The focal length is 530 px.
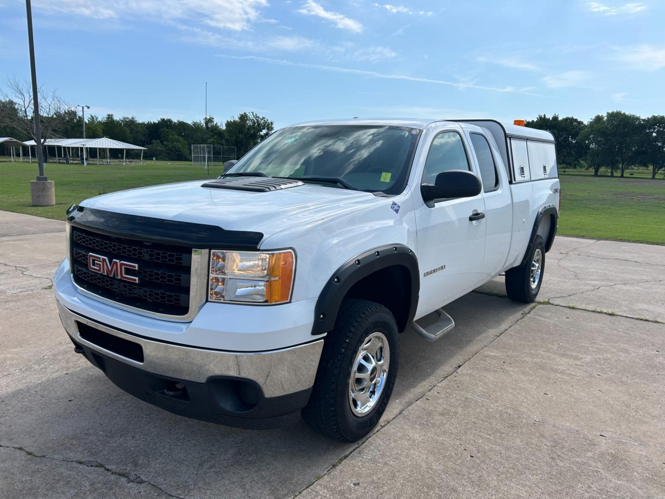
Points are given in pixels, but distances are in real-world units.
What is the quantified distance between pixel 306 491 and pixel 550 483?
4.25ft

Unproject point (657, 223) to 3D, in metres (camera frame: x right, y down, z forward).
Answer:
(10.10, -0.81, 16.31)

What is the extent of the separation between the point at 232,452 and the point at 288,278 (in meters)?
1.19

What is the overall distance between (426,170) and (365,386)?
65.2 inches

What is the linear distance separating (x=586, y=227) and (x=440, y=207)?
12.1 meters

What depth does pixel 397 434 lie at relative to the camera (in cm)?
322

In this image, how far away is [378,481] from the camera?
2.75 metres

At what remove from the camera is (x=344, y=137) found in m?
4.14

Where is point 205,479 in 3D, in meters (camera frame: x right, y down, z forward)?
(-0.66, 1.19, 2.73)

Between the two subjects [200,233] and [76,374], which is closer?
[200,233]

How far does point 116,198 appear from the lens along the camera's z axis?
3.19m

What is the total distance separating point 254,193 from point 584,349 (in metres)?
3.44

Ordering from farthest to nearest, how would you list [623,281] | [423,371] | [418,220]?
1. [623,281]
2. [423,371]
3. [418,220]

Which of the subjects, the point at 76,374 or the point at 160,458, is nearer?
the point at 160,458

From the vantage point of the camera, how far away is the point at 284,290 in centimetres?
249

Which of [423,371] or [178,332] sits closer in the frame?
[178,332]

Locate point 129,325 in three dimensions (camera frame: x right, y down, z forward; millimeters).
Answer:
(-1017, 378, 2633)

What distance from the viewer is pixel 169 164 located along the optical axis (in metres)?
66.1

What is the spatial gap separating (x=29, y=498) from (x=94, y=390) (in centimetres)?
120

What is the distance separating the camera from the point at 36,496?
2.55 m

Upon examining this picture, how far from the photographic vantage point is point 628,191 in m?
34.3

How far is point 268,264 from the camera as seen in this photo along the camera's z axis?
2.47 metres

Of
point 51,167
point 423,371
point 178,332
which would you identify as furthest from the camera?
point 51,167
